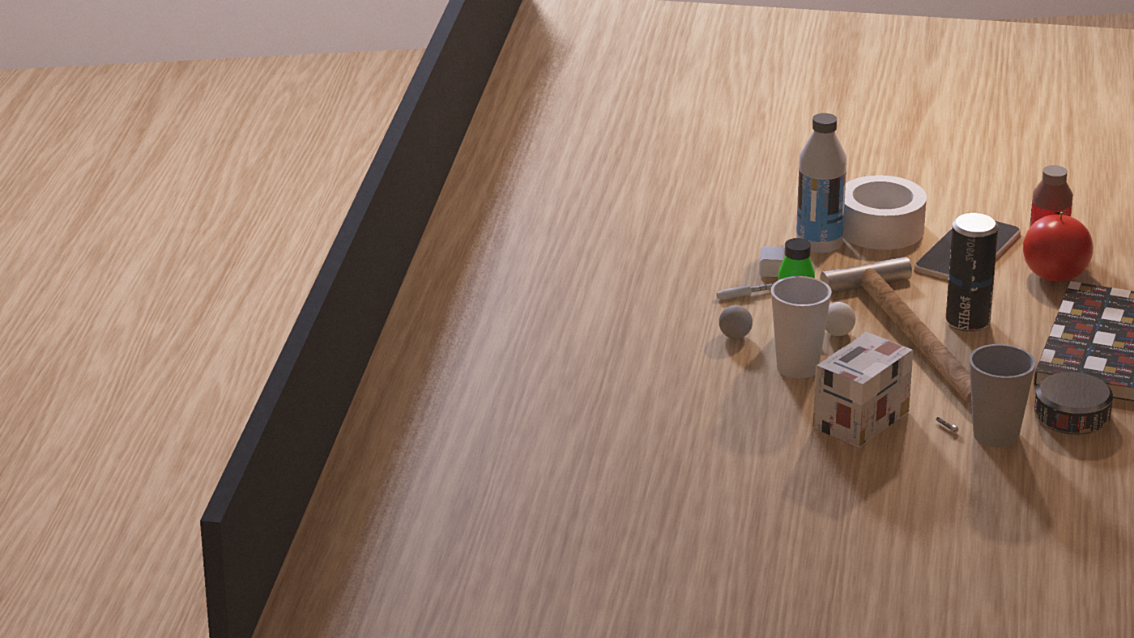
(1) How far is the cup near (999, 392) from me, looking through this camera?
Solution: 3.14 m
(2) Before I go further, how long is the cup near (999, 392)?
Solution: 0.11 m
(3) To grasp the cup near (999, 392), what opening width is needed?
Solution: 0.06 m
(4) Could a parallel gripper set to 0.063 m close around the can near (1073, 403)? (yes/no)
Solution: no
(5) Let me check the distance from the box near (863, 389) to the can near (1073, 403).
Solution: 0.24 m
